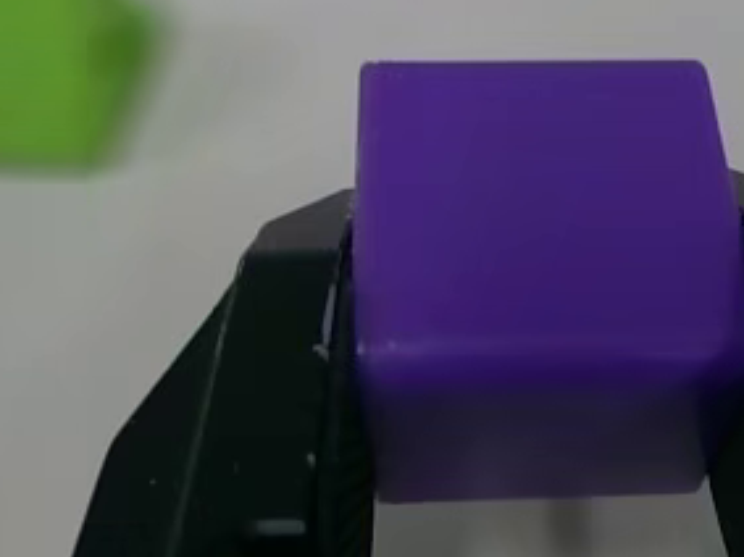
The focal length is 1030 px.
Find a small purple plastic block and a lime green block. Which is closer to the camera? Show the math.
Small purple plastic block: at (561, 340), depth ≈ 7.0 cm
Lime green block: at (22, 48), depth ≈ 14.0 cm
Compare the depths: 7.0 < 14.0
Closer: small purple plastic block
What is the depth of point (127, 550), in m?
0.059
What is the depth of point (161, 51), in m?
0.158
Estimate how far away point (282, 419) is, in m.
0.061
